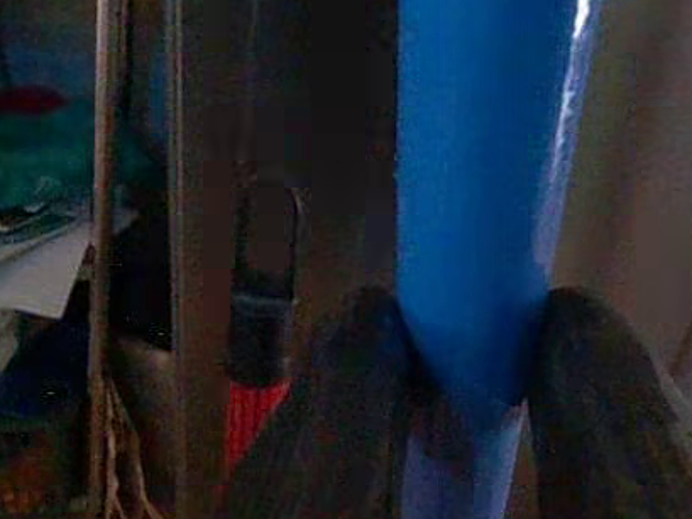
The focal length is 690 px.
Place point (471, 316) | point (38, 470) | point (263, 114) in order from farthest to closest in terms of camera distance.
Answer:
point (38, 470) > point (263, 114) > point (471, 316)

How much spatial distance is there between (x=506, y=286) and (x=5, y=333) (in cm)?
78.8

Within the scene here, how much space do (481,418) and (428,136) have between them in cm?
4.1

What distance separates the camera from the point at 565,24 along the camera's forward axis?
2.66 inches

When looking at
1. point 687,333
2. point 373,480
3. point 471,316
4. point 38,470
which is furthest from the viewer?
point 38,470

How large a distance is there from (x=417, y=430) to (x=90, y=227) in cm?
79.5

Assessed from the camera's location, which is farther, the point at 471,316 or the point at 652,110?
the point at 652,110

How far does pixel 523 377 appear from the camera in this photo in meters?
0.091

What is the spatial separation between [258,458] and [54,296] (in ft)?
2.467

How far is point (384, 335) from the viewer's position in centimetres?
8.4

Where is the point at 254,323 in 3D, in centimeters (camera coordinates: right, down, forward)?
(-2.9, 2.1, 22.4)

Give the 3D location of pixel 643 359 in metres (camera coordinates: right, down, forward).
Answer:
(0.034, 0.012, 0.075)

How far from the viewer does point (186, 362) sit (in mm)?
617

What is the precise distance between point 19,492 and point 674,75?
3.079 ft

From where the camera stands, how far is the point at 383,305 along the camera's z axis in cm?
9.0

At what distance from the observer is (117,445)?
2.992ft

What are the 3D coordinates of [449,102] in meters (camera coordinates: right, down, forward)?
(0.011, -0.017, 0.072)

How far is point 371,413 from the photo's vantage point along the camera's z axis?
0.232ft

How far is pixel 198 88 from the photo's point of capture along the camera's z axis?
50.8 centimetres

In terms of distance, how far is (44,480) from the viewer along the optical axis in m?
0.942

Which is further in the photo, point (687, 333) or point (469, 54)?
point (687, 333)

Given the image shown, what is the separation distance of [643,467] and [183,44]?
19.03 inches

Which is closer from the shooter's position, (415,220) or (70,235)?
(415,220)
